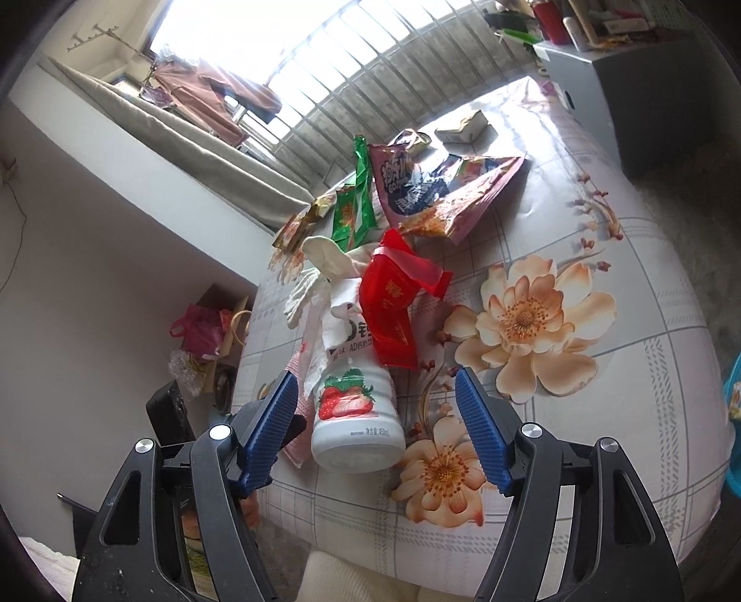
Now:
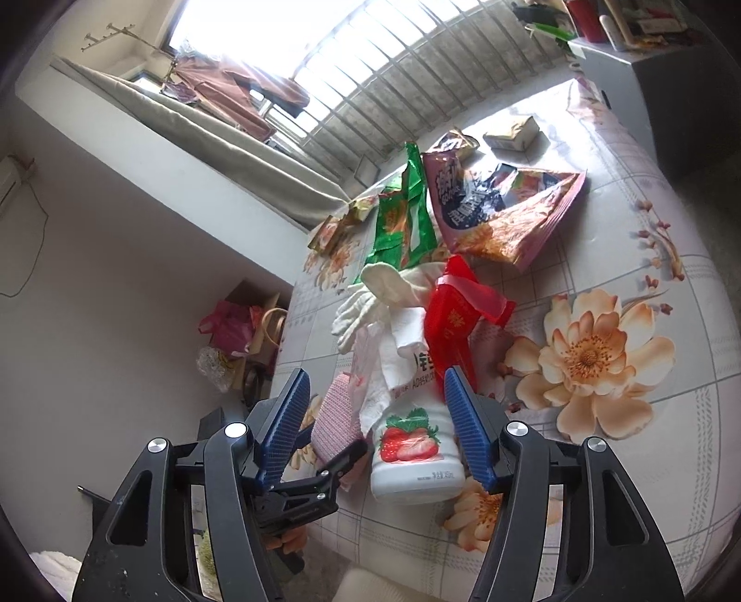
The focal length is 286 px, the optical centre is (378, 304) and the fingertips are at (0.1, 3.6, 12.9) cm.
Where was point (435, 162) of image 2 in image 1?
[382, 154]
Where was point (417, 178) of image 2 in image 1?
[363, 167]
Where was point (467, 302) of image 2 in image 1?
[403, 272]
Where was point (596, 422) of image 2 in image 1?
[537, 380]
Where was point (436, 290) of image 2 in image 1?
[372, 260]
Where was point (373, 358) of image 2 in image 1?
[315, 327]
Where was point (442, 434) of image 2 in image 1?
[377, 393]
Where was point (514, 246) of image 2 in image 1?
[450, 221]
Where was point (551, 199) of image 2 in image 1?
[490, 180]
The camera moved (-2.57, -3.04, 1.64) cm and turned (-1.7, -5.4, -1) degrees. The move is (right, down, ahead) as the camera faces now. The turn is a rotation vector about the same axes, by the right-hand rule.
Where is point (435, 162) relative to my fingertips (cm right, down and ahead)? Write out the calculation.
In image 1: (382, 154)
Lens distortion: too large to triangulate
Estimated depth ≈ 27.0 cm
Right of the camera ≈ 6.0 cm
Down from the camera ≈ -14.9 cm
From the fingertips = (right, down, depth) - fingertips = (6.0, -14.9, 27.0) - (0.1, 3.6, 12.9) = (5.9, -18.5, 14.1) cm
Is that point where the fingertips would close? no
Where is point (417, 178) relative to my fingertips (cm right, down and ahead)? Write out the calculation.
In image 1: (363, 167)
Lens distortion: too large to triangulate
Estimated depth ≈ 26.2 cm
Right of the camera ≈ 3.9 cm
Down from the camera ≈ -12.5 cm
From the fingertips = (right, down, depth) - fingertips = (3.9, -12.5, 26.2) - (0.1, 3.6, 12.9) = (3.8, -16.1, 13.3) cm
Is that point where the fingertips would close? no
